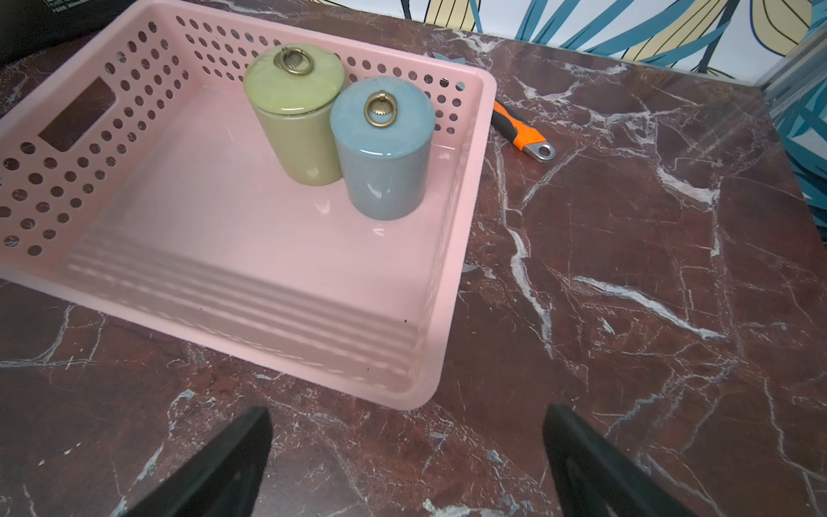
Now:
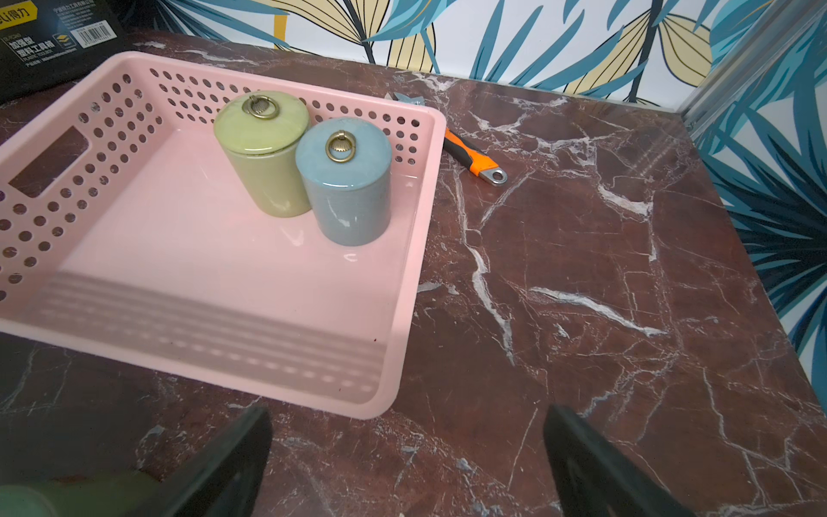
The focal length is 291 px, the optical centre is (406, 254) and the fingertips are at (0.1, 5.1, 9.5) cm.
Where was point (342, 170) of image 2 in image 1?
[381, 136]
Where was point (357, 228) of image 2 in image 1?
[389, 201]
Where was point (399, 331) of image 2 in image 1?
[440, 318]
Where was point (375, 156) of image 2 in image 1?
[417, 122]
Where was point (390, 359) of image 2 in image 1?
[430, 347]
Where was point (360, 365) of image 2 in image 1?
[391, 346]
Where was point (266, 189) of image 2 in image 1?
[295, 154]
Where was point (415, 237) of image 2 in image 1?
[460, 215]
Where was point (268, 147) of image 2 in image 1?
[300, 107]
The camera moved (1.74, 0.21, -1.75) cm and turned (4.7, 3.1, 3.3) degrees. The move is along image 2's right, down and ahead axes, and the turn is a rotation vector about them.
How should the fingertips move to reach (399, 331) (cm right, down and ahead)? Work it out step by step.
Match in image 1: (440, 318)
Lens distortion: small
Corrected for the turn = (440, 318) rotated by (-4.7, -3.1, -3.3) degrees = (429, 341)
Disparity in x = 429 − 399 = 30 px
Pixels from centre = 429 − 406 = 23 px
Depth = (focal length × move right − pixels from centre × move ahead) ÷ disparity = (291 × 1.74 − 23 × (-1.75)) ÷ 30 = (506.34 − (-40.25)) ÷ 30 = 546.59 ÷ 30 = 18.2 cm
Right of the camera ≈ -0.4 cm
Down from the camera ≈ 4.5 cm
Offset = (right, down, depth) − fingertips = (-0.4, 4.5, 18.2) − (0.1, 5.1, 9.5) = (-0.5, -0.6, 8.7) cm
Is that point where the fingertips would close? no
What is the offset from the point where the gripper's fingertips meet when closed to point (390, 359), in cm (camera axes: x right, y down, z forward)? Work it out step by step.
Match in image 1: (430, 347)
Lens distortion: small
Corrected for the turn = (430, 347) rotated by (-4.7, -3.1, -3.3) degrees = (421, 373)
Disparity in x = 421 − 390 = 31 px
Pixels from centre = 421 − 406 = 15 px
Depth = (focal length × move right − pixels from centre × move ahead) ÷ disparity = (291 × 1.74 − 15 × (-1.75)) ÷ 31 = (506.34 − (-26.25)) ÷ 31 = 532.59 ÷ 31 = 17.2 cm
Right of the camera ≈ -0.9 cm
Down from the camera ≈ 5.8 cm
Offset = (right, down, depth) − fingertips = (-0.9, 5.8, 17.2) − (0.1, 5.1, 9.5) = (-1.0, 0.7, 7.7) cm
Is that point where the fingertips would close? no
